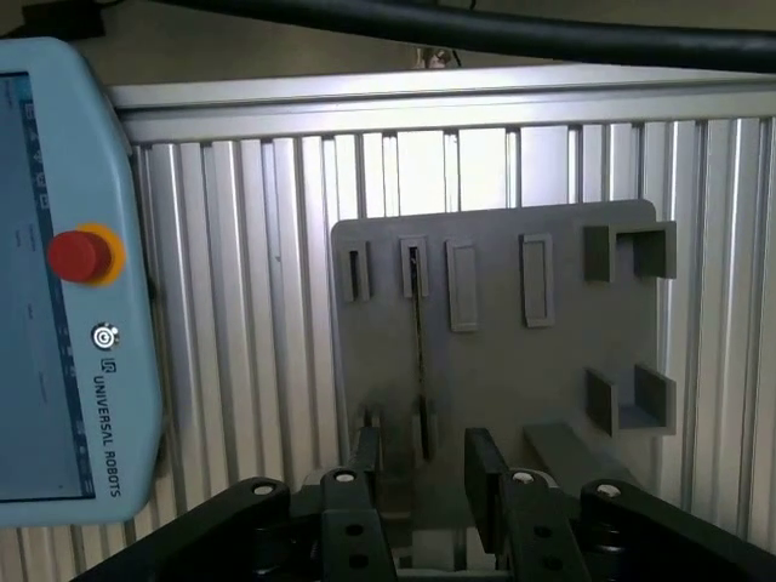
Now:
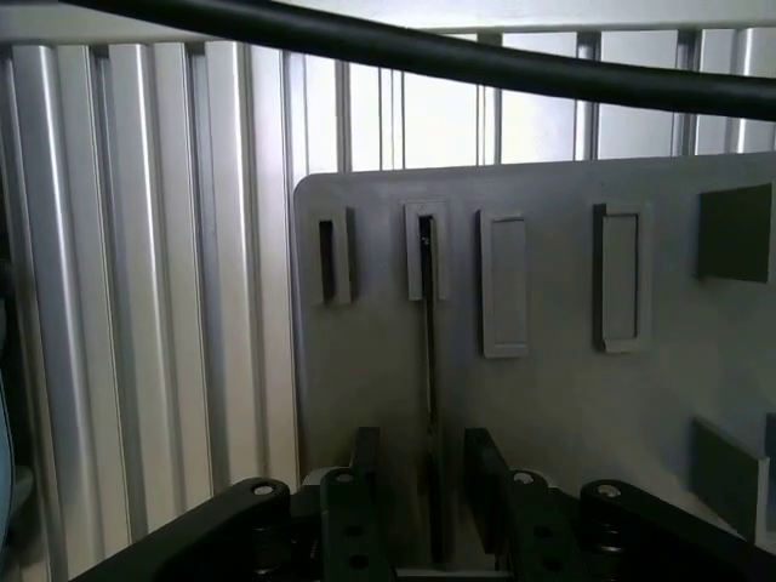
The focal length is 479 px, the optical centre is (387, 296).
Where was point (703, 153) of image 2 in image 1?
[588, 201]
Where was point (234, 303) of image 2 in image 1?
[293, 303]
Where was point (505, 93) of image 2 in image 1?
[462, 168]
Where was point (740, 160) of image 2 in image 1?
[609, 205]
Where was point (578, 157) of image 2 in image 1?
[509, 205]
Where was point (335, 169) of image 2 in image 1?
[356, 216]
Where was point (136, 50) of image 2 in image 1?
[229, 144]
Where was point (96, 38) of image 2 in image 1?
[204, 137]
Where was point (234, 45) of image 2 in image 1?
[291, 139]
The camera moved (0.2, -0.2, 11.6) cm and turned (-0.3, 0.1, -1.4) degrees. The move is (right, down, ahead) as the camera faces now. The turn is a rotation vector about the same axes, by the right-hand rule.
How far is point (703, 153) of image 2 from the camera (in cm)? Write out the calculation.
In image 1: (588, 201)
Lens distortion: small
Without the rotation = (588, 201) rotated by (0.3, -0.1, 1.4) degrees = (590, 203)
Parallax in x = 590 - 703 = -113 px
Pixels from centre = 590 - 387 = 203 px
Depth = (focal length * move right - pixels from centre * move ahead) / parallax = (479 * 0.2 - 203 * 11.6) / (-113) = (95.8 - 2354.8) / (-113) = -2259 / (-113) = 20.0 cm
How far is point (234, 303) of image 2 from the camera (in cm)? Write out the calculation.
In image 1: (293, 303)
Lens distortion: small
Without the rotation = (293, 303) rotated by (0.3, -0.1, 1.4) degrees = (292, 298)
Parallax in x = 292 - 234 = 58 px
Pixels from centre = 292 - 387 = -95 px
Depth = (focal length * move right - pixels from centre * move ahead) / parallax = (479 * 0.2 - (-95) * 11.6) / 58 = (95.8 - (-1102)) / 58 = 1197.8 / 58 = 20.7 cm
